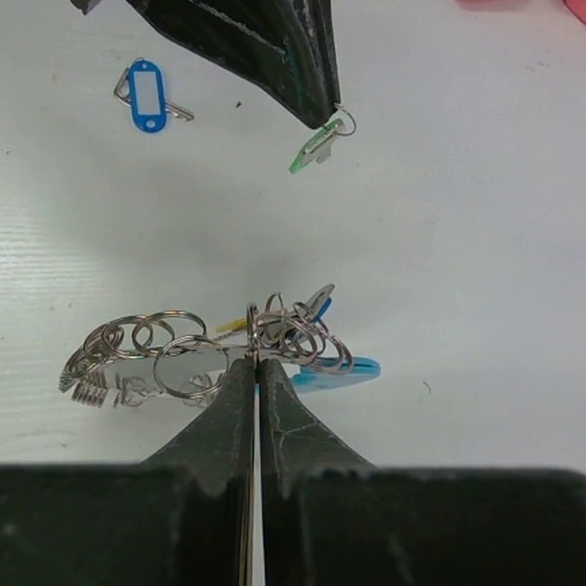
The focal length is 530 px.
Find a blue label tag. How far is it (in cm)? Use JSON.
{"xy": [145, 74], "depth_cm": 34.5}
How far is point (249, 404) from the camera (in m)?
0.109
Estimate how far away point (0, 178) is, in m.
0.313
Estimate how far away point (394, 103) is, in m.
0.405
